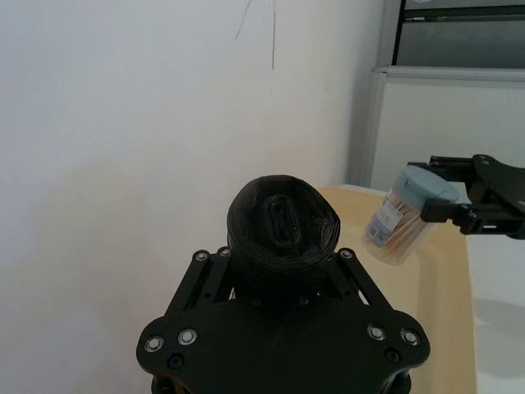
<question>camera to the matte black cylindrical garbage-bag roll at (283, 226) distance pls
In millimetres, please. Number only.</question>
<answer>117</answer>
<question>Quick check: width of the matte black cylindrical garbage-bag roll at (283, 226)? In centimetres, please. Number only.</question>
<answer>4.0</answer>
